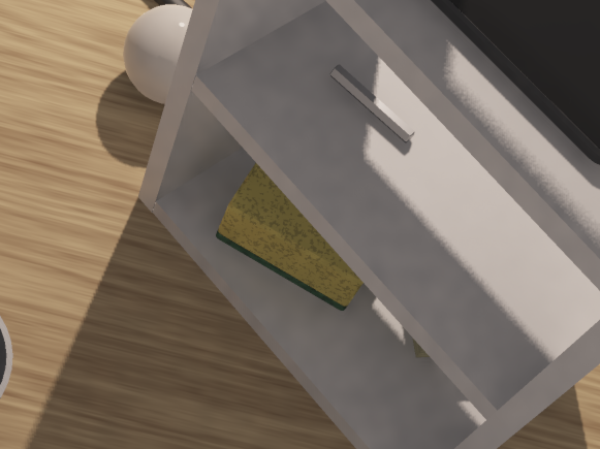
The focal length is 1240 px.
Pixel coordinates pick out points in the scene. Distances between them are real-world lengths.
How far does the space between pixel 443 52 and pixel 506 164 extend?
0.058 metres

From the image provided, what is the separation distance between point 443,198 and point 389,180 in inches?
1.22

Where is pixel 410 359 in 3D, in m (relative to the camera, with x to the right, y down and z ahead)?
(0.069, 0.085, 0.770)

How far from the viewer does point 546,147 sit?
1.707 ft

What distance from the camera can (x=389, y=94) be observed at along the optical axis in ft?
2.263

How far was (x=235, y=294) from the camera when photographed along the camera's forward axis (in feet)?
2.497

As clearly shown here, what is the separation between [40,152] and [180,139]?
0.117 m

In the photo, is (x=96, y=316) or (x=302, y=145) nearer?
(x=302, y=145)

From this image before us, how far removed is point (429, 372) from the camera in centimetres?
76.9

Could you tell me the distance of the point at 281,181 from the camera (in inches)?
25.68

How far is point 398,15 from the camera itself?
0.534 metres

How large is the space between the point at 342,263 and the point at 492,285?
0.123 meters

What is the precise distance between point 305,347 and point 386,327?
0.057m

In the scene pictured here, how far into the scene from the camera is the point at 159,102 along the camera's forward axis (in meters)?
0.813

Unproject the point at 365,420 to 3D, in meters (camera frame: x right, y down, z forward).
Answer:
(0.039, 0.118, 0.742)

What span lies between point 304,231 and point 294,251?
0.52 inches

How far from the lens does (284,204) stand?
752 mm

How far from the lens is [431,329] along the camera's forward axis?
624 millimetres

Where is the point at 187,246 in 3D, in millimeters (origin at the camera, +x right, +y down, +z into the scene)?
(-71, 14, 777)
